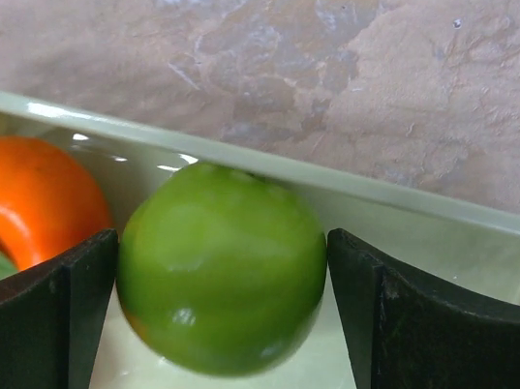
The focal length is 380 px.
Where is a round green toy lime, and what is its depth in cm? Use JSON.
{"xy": [221, 265], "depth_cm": 11.4}
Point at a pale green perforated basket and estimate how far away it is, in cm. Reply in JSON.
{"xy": [432, 214], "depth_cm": 9.5}
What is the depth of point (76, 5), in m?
0.183
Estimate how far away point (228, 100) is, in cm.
17.9
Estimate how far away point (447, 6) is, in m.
0.161
